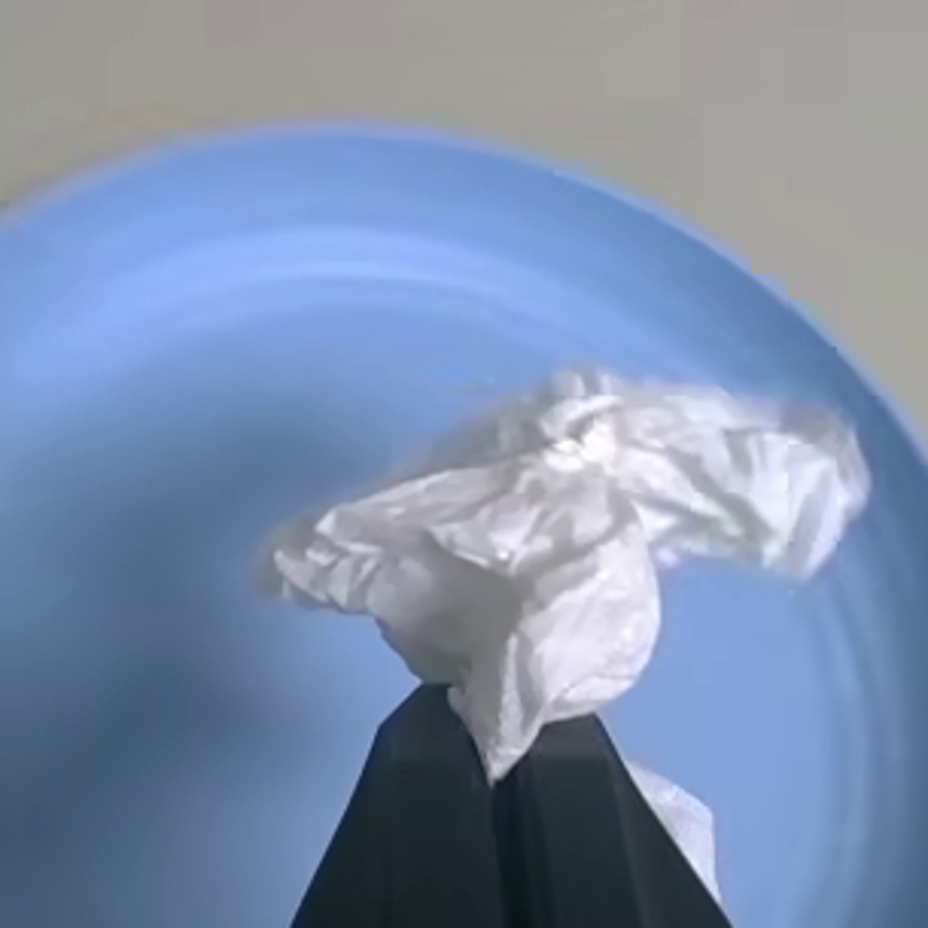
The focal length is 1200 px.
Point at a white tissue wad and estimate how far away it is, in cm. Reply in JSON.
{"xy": [570, 546], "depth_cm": 11.8}
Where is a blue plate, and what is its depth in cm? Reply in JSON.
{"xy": [38, 762], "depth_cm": 18.2}
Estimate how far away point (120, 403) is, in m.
0.204
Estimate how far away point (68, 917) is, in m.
0.176
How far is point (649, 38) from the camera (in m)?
0.281
